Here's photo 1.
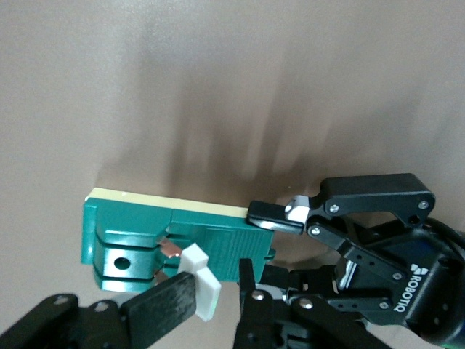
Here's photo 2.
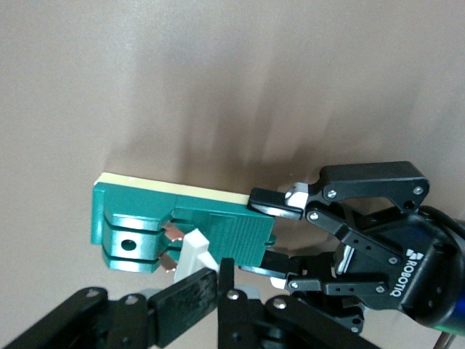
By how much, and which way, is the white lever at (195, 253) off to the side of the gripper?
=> left 1.0 cm
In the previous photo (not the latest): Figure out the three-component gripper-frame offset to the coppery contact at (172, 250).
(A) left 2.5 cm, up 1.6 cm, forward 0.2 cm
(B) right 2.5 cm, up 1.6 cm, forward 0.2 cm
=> A
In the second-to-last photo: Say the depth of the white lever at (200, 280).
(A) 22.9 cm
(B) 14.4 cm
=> B
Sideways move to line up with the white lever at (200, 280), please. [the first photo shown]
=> left 0.6 cm
